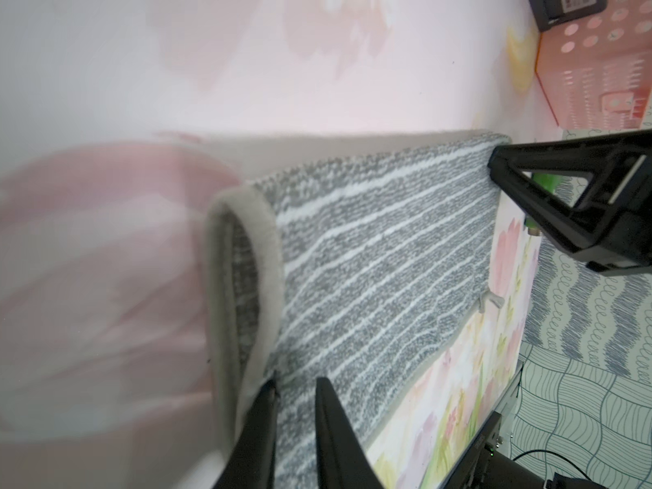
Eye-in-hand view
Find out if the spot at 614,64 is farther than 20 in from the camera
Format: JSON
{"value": false}
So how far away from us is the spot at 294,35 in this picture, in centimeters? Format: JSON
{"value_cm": 8.1}
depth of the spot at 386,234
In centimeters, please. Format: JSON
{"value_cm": 12.3}
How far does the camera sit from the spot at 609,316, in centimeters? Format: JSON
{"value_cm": 53.5}
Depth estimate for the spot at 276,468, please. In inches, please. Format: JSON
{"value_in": 4.0}
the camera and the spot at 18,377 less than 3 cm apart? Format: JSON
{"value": false}
